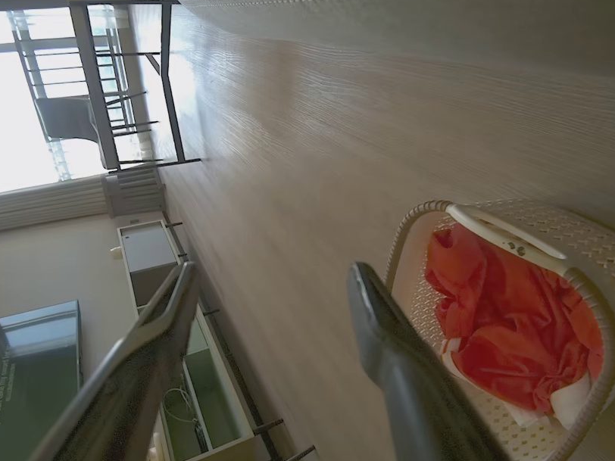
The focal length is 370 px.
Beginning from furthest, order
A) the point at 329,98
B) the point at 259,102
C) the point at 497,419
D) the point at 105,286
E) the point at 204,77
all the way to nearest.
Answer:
the point at 105,286 → the point at 204,77 → the point at 259,102 → the point at 329,98 → the point at 497,419

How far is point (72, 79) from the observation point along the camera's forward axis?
3.27 metres

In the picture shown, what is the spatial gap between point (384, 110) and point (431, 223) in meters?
0.30

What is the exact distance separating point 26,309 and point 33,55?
7.380 ft

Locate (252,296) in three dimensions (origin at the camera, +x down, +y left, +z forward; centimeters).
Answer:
(29.3, 24.5, 167.0)

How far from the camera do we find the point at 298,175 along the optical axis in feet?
3.26

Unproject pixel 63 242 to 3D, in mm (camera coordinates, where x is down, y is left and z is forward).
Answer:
(122, 2343, 3404)

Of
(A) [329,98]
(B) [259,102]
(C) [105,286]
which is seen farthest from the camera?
(C) [105,286]

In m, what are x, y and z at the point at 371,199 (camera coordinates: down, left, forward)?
(-0.060, -0.122, 0.736)

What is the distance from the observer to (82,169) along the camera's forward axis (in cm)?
362.5

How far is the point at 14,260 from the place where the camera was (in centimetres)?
322.4

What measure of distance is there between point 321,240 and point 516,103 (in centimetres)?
58.6

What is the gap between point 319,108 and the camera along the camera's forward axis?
0.81m

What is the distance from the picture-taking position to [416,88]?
56.7 centimetres

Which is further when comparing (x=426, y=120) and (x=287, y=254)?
(x=287, y=254)

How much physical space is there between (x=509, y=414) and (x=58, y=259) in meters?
3.72

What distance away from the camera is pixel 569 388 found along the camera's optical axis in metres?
0.39

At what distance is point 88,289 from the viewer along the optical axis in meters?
2.94

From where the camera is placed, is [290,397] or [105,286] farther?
[105,286]

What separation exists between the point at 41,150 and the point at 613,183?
14.186ft

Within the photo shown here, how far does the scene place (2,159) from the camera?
336.3cm

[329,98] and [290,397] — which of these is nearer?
[329,98]

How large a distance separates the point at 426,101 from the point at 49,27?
3.84m
